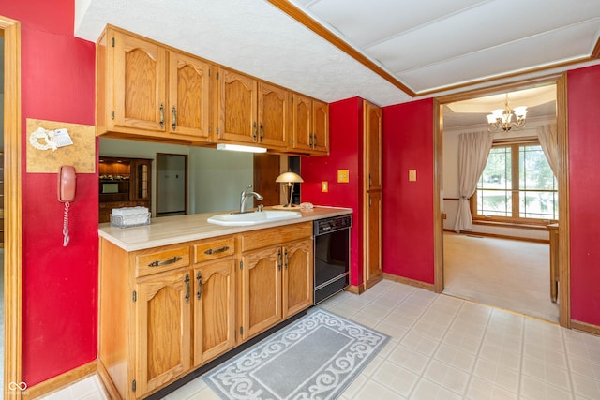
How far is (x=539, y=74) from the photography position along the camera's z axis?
240 centimetres

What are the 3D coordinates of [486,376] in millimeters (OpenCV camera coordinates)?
(1204, 1140, 1735)

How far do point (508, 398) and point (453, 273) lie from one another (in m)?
2.37

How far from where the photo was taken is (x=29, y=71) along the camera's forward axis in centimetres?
154

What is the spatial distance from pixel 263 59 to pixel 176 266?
160cm

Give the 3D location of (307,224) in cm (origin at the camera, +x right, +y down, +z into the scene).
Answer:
(6, 22, 247)

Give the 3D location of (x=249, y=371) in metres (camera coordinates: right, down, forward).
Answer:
(-0.34, 1.15, 1.79)

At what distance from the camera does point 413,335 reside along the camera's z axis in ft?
7.23

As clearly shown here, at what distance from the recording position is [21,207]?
4.97 ft

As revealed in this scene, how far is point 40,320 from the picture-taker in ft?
5.25

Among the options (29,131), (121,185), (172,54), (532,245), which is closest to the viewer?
(29,131)

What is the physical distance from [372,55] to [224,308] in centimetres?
220

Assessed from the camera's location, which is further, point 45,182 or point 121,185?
point 121,185

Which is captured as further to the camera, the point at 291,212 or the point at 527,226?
the point at 527,226

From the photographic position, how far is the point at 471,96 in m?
2.86

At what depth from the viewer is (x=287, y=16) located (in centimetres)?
153

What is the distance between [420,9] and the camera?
5.10ft

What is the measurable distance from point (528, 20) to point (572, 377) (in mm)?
2279

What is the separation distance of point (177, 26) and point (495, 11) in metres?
1.88

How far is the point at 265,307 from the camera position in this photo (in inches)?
83.6

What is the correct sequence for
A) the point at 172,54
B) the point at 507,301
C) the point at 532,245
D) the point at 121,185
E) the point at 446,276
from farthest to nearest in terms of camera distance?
the point at 121,185, the point at 532,245, the point at 446,276, the point at 507,301, the point at 172,54

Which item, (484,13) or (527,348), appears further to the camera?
(527,348)

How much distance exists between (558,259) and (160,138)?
12.4 feet
